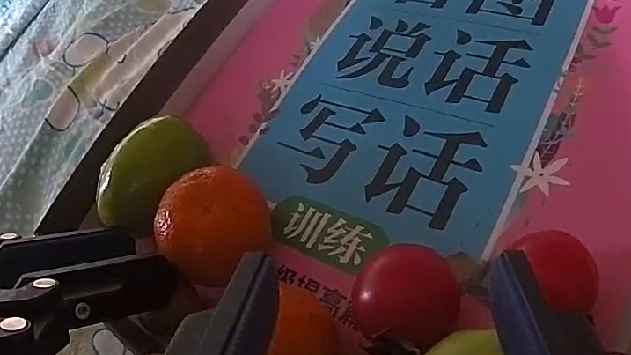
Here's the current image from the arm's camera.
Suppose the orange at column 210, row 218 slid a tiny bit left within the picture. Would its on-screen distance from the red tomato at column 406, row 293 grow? Yes.
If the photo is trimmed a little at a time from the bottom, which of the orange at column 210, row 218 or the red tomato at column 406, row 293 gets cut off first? The red tomato.
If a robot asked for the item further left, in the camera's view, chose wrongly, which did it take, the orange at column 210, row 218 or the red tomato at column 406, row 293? The red tomato.
